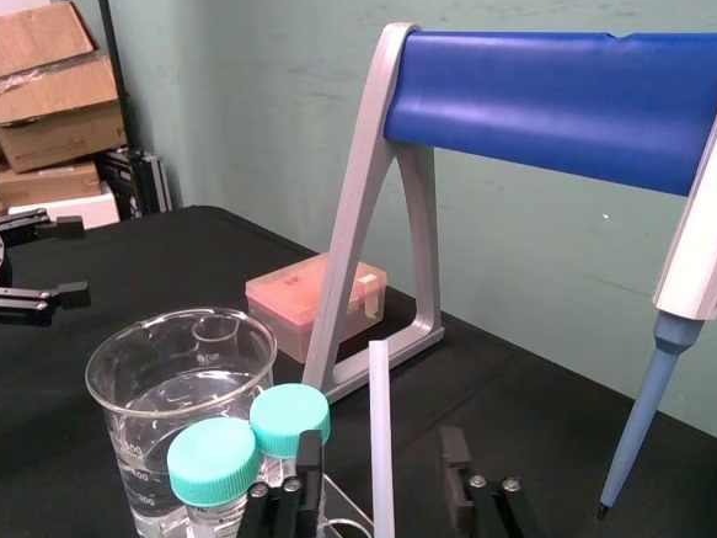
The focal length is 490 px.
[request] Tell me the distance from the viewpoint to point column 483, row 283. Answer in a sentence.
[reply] From where the picture was taken, point column 483, row 283 is about 32 inches away.
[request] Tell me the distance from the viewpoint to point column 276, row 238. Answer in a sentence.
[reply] From where the picture was taken, point column 276, row 238 is about 27 inches away.
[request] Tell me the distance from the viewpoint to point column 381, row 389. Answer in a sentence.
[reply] From where the picture was taken, point column 381, row 389 is about 6 inches away.
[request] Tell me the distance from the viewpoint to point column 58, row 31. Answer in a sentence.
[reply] From where the picture was taken, point column 58, row 31 is about 59 inches away.
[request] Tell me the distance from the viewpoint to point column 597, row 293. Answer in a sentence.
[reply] From where the picture was taken, point column 597, row 293 is about 27 inches away.
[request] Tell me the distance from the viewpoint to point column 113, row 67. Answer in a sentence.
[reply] From where the picture was taken, point column 113, row 67 is about 40 inches away.
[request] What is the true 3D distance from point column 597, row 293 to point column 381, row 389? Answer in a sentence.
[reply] Point column 381, row 389 lies at a distance from point column 597, row 293 of about 24 inches.
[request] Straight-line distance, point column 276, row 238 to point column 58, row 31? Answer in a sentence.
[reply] Measured point to point, point column 276, row 238 and point column 58, row 31 are 52 inches apart.
